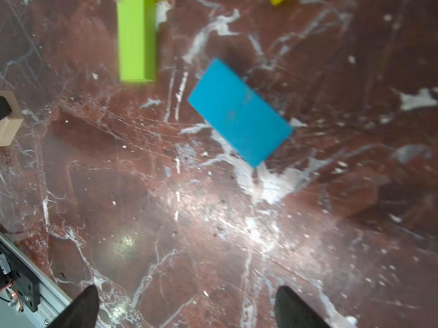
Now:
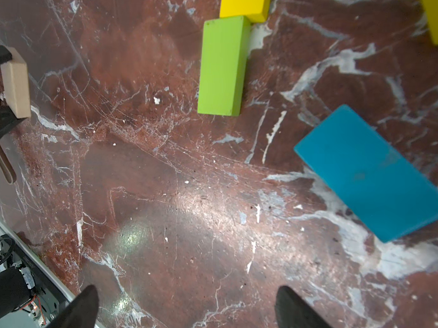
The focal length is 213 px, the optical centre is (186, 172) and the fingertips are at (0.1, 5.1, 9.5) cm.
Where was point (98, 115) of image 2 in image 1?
[52, 96]
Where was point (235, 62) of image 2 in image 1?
[141, 33]
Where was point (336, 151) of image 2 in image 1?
[215, 97]
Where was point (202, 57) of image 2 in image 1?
[119, 32]
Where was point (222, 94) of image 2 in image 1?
[136, 63]
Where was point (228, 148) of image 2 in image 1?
[151, 111]
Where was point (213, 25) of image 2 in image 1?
[124, 4]
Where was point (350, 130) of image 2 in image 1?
[222, 78]
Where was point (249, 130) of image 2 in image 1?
[163, 92]
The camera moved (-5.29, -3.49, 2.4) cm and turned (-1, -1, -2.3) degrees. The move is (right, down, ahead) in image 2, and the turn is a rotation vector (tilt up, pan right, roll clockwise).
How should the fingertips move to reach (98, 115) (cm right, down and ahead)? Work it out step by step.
Match in image 1: (52, 96)
Lens distortion: small
Without the rotation = (52, 96) rotated by (1, 1, 2.3) degrees = (59, 87)
Shift in x = 59 − 98 = -39 px
Pixels from centre = 59 − 186 = -127 px
Depth = (focal length × move right − pixels from centre × move ahead) ÷ shift = (213 × (-5.29) − (-127) × 2.4) ÷ (-39) = (-1126.77 − (-304.8)) ÷ (-39) = -821.97 ÷ (-39) = 21.1 cm
Right of the camera ≈ -8.7 cm
Down from the camera ≈ -5.3 cm
Offset = (right, down, depth) − fingertips = (-8.7, -5.3, 21.1) − (0.1, 5.1, 9.5) = (-8.8, -10.4, 11.6) cm
Between the fingers? no
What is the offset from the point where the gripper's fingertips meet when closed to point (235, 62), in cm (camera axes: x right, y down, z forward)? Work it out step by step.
Match in image 1: (141, 33)
Lens distortion: small
Without the rotation = (141, 33) rotated by (1, 1, 2.3) degrees = (150, 26)
Shift in x = 150 − 235 = -85 px
Pixels from centre = 150 − 186 = -36 px
Depth = (focal length × move right − pixels from centre × move ahead) ÷ shift = (213 × (-5.29) − (-36) × 2.4) ÷ (-85) = (-1126.77 − (-86.4)) ÷ (-85) = -1040.37 ÷ (-85) = 12.2 cm
Right of the camera ≈ 2.8 cm
Down from the camera ≈ -5.9 cm
Offset = (right, down, depth) − fingertips = (2.8, -5.9, 12.2) − (0.1, 5.1, 9.5) = (2.7, -11.0, 2.7) cm
Between the fingers? no
